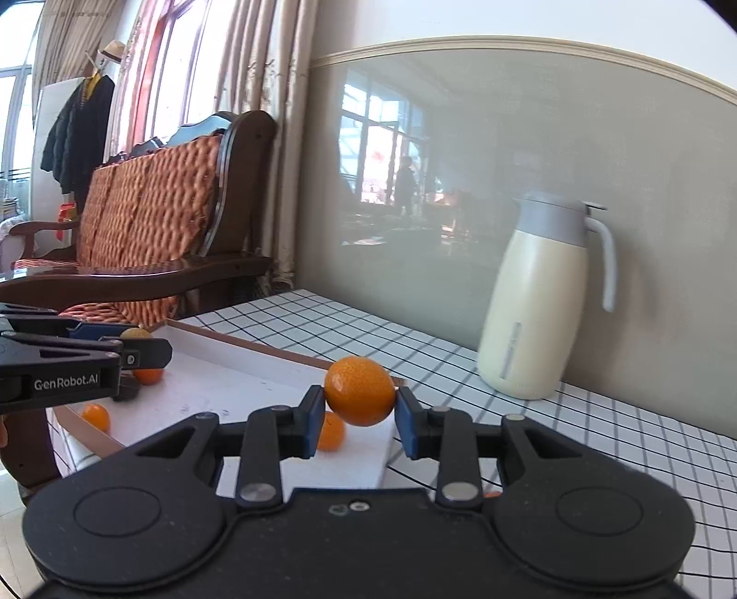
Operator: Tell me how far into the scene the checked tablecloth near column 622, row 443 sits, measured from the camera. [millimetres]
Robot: ~333 millimetres
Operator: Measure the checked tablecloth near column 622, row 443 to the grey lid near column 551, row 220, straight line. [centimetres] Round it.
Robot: ~31 centimetres
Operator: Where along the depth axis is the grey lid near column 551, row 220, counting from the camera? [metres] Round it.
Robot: ~0.37 metres
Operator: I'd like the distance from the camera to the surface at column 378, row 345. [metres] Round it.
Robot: ~0.55 metres
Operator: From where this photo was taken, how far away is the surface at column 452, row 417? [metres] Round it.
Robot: ~0.09 metres
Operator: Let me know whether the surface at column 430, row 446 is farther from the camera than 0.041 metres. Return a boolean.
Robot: True
